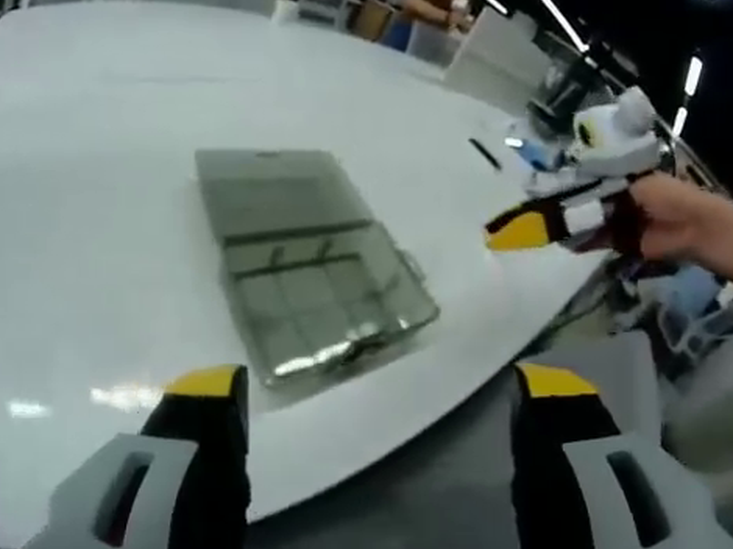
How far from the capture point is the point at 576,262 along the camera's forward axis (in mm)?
628

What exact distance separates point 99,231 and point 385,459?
31.5cm

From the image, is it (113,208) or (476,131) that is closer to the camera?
(113,208)

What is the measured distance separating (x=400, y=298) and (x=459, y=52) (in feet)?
3.535

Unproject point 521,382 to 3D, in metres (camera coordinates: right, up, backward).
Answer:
(0.051, -0.038, -0.100)

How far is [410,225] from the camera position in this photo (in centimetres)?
43.3

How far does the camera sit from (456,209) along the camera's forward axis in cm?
51.5

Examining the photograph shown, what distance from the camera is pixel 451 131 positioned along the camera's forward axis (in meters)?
0.757

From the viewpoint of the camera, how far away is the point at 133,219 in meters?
0.252

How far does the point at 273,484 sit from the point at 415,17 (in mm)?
1757

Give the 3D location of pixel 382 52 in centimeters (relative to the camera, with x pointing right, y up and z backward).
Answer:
(5.7, 83.6, -105.3)

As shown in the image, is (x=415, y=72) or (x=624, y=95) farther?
(x=415, y=72)

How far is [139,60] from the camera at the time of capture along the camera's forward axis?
0.391 m

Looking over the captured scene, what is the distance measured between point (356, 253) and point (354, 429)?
0.182 meters

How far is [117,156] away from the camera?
0.276 metres

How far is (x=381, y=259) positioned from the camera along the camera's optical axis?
33.1cm

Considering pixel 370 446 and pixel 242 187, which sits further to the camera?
pixel 242 187
